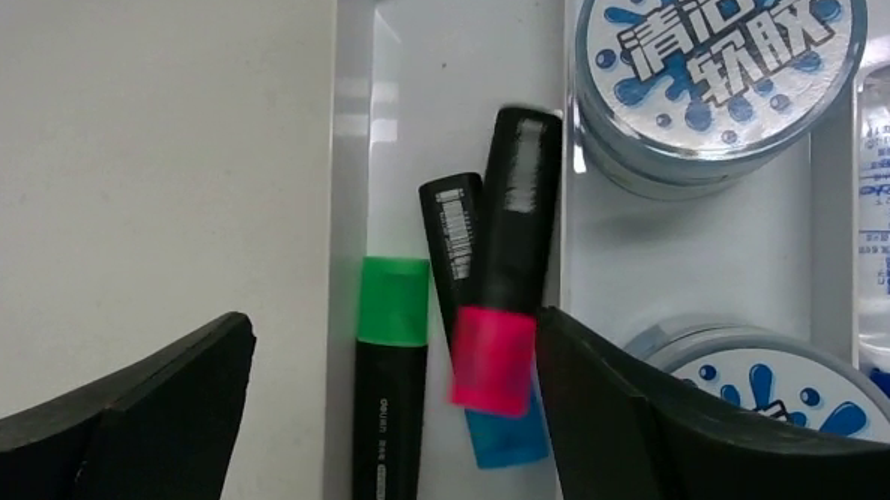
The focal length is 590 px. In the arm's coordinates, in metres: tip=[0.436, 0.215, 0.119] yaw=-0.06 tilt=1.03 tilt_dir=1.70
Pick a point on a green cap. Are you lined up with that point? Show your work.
Green cap: at (396, 285)
Going straight down, the gripper lands at: (453, 320)
Error right in the picture ≈ -0.021 m
Error up in the picture ≈ 0.014 m
Picture right, in the arm's axes = (cos(yaw), sin(yaw)) = (cos(-0.06), sin(-0.06)) = (0.998, -0.060)
Picture up, in the arm's axes = (-sin(yaw), cos(yaw)) = (0.060, 0.998)
Move = error right × picture right + error up × picture up = -0.021 × (0.998, -0.060) + 0.014 × (0.060, 0.998) = (-0.020, 0.015) m
Target = tip + move = (0.436, 0.215) + (-0.020, 0.015) = (0.416, 0.230) m
Distance to move = √((-0.020)² + 0.015²) = 0.025 m
Lined up (within 0.02 m)? 0.025 ≥ 0.02, so no
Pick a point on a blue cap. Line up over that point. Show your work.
Blue cap: at (505, 442)
Going straight down, the gripper lands at: (453, 320)
Error right in the picture ≈ 0.016 m
Error up in the picture ≈ -0.043 m
Picture right, in the arm's axes = (cos(yaw), sin(yaw)) = (cos(-0.06), sin(-0.06)) = (0.998, -0.060)
Picture up, in the arm's axes = (-sin(yaw), cos(yaw)) = (0.060, 0.998)
Move = error right × picture right + error up × picture up = 0.016 × (0.998, -0.060) + (-0.043) × (0.060, 0.998) = (0.013, -0.044) m
Target = tip + move = (0.436, 0.215) + (0.013, -0.044) = (0.449, 0.171) m
Distance to move = √(0.013² + (-0.044)²) = 0.046 m
Already lined up (within 0.02 m)? 0.046 ≥ 0.02, so no
